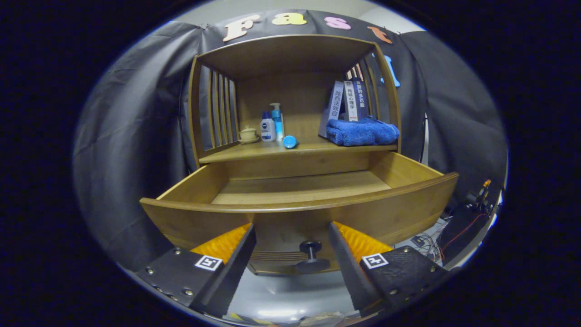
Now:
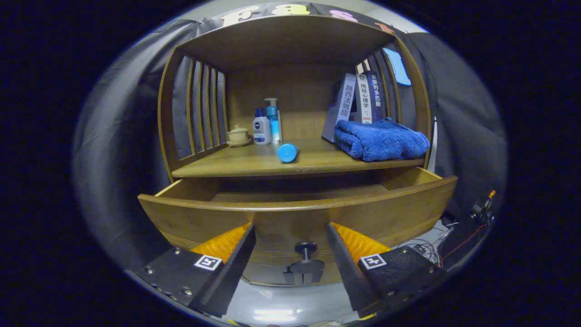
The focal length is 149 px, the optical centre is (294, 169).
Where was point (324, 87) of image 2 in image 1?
[319, 92]
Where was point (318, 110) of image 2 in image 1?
[314, 112]
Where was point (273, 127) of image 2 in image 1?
[278, 127]
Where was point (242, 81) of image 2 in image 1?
[250, 88]
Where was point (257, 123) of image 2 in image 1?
[264, 124]
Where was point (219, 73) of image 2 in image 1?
[230, 81]
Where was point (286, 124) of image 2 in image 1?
[288, 124]
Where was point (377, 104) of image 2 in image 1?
[362, 105]
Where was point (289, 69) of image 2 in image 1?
[289, 78]
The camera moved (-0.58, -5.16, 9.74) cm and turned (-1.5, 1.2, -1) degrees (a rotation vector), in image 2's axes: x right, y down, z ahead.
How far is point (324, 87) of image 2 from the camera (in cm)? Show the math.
In image 1: (319, 92)
Lens distortion: too large to triangulate
Estimated depth ≈ 47.7 cm
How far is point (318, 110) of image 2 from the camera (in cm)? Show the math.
In image 1: (314, 112)
Lens distortion: too large to triangulate
Estimated depth ≈ 51.3 cm
